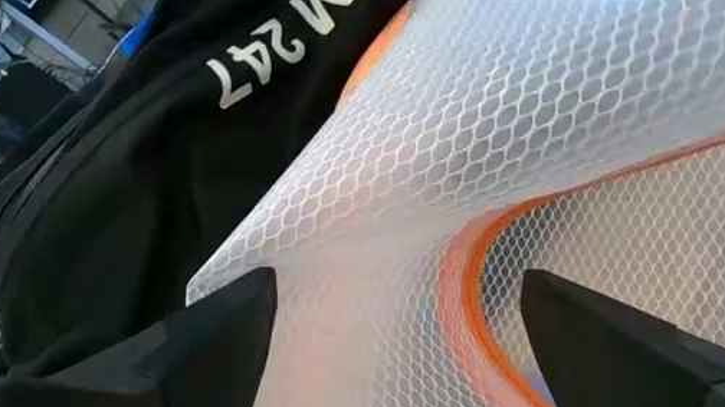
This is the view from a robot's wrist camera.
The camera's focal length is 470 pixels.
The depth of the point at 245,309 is 91 mm.
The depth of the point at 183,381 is 66 mm.
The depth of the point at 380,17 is 287 mm.
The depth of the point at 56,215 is 201 mm.
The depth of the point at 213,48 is 254 mm.
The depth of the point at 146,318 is 197 mm.
